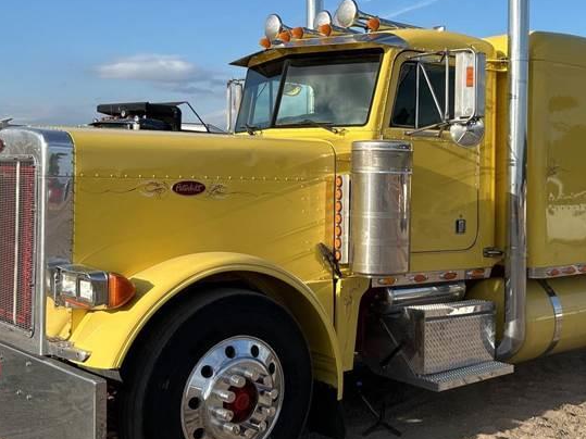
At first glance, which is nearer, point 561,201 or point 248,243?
point 248,243

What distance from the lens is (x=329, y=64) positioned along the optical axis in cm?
539

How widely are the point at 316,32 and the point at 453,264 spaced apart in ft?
6.22

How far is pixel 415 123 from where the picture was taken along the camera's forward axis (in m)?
5.21

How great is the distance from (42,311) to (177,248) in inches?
28.8

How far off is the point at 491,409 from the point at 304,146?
2463 mm

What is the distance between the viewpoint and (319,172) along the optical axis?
16.1 ft

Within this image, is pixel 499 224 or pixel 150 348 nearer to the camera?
pixel 150 348

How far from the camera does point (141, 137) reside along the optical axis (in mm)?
4402

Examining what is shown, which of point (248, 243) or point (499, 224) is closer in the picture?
point (248, 243)

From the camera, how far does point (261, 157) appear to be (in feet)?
15.4

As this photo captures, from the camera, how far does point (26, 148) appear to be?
424cm

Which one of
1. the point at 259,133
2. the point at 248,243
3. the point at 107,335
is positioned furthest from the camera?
the point at 259,133

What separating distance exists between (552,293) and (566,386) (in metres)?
0.90

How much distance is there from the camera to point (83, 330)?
13.5 feet

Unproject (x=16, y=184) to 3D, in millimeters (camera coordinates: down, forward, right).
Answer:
(-195, 4377, -1441)

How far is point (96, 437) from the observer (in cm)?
379

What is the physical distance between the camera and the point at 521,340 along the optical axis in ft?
18.4

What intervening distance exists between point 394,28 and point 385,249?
1654 millimetres

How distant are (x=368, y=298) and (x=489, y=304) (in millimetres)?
934

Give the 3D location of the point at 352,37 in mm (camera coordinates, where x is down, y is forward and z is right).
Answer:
(-1218, 5192, 397)

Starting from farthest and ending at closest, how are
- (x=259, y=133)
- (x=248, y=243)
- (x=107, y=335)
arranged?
1. (x=259, y=133)
2. (x=248, y=243)
3. (x=107, y=335)

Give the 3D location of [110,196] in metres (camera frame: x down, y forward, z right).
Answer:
(-0.13, 4.22, -0.93)
